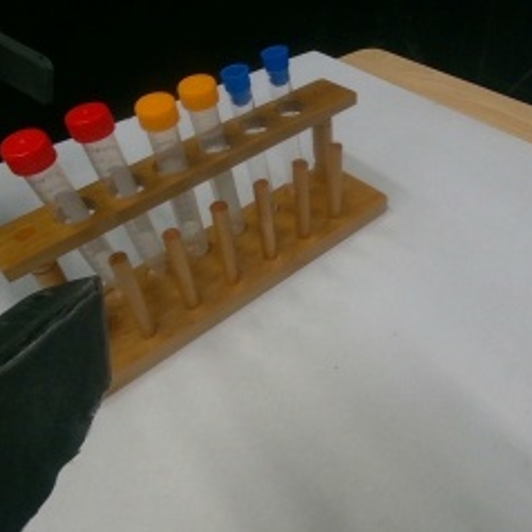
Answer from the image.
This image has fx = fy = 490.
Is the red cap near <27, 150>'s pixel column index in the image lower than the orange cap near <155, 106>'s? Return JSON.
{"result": "yes"}
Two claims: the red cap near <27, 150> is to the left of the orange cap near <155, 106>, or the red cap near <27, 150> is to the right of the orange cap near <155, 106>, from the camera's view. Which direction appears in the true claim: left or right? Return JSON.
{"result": "left"}
